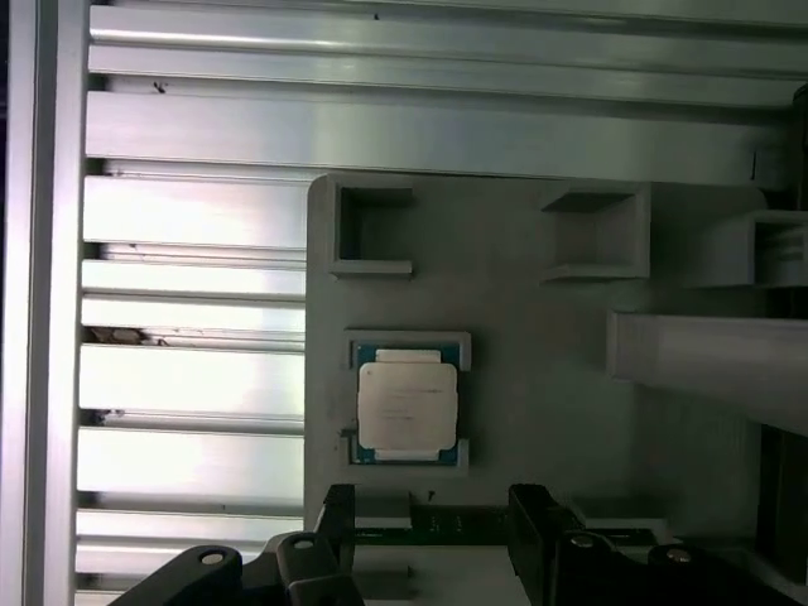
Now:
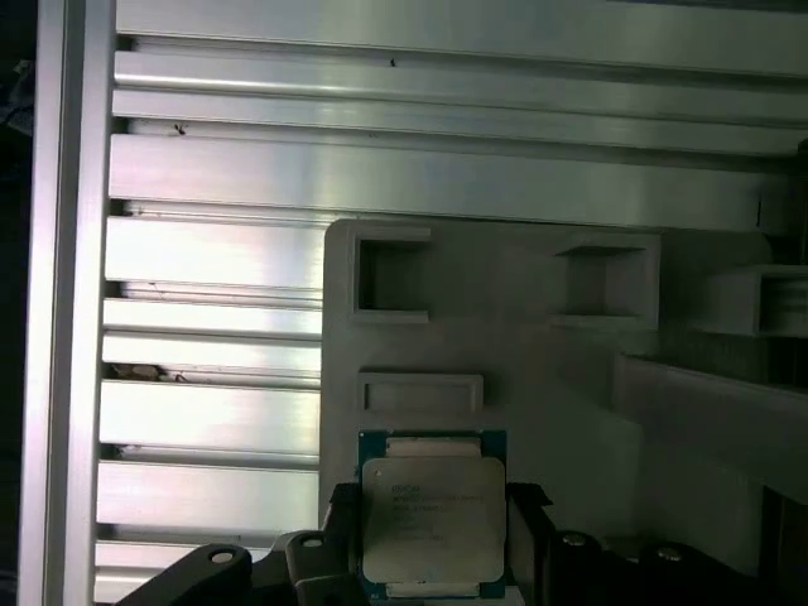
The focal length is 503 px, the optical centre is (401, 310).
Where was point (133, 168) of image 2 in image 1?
[111, 127]
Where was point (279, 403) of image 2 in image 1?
[264, 366]
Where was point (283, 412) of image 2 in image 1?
[268, 375]
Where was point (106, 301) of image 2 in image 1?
[85, 262]
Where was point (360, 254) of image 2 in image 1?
[341, 203]
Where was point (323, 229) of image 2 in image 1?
[307, 185]
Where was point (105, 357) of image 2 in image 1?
[84, 321]
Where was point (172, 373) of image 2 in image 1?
[154, 337]
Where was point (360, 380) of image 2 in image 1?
[345, 338]
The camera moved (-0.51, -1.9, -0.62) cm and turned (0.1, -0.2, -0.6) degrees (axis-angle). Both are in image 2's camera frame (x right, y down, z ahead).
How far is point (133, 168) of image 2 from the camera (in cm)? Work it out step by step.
In image 1: (111, 127)
Lens distortion: small
Without the rotation = (111, 127) rotated by (-0.1, 0.2, 0.6) degrees = (115, 125)
Shift in y = 125 - 168 = -43 px
Pixels from centre = 125 - 310 = -185 px
Depth = (focal length × move down - pixels from centre × move ahead) / shift = (503 × (-1.9) - (-185) × (-0.62)) / (-43) = (-955.7 - 114.7) / (-43) = -1070.4 / (-43) = 24.9 cm
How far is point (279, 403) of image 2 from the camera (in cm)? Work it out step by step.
In image 1: (264, 366)
Lens distortion: small
Without the rotation = (264, 366) rotated by (-0.1, 0.2, 0.6) degrees = (265, 365)
Shift in y = 365 - 403 = -38 px
Pixels from centre = 365 - 310 = 55 px
Depth = (focal length × move down - pixels from centre × move ahead) / shift = (503 × (-1.9) - 55 × (-0.62)) / (-38) = (-955.7 - (-34.1)) / (-38) = -921.6 / (-38) = 24.3 cm
